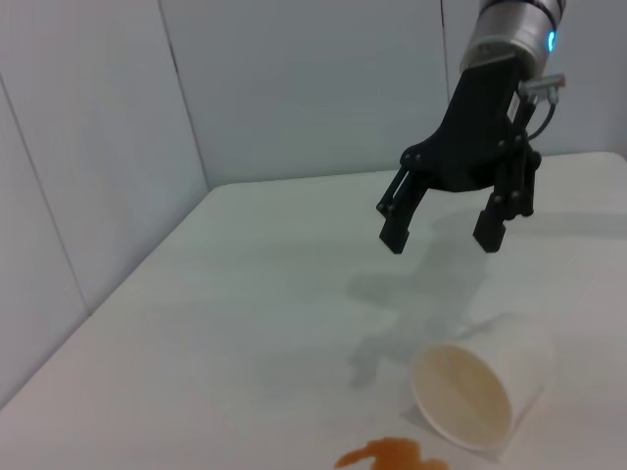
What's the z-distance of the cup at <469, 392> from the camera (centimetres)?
Roughly 39.2 centimetres.
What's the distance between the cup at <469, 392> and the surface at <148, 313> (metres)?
approx 0.343 metres
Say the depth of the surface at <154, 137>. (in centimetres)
That's 79.5 centimetres.
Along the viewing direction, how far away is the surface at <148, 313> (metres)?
0.607 metres, roughly.
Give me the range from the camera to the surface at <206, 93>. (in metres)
I'd say 0.885 metres.
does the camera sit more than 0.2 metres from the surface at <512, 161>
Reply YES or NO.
YES
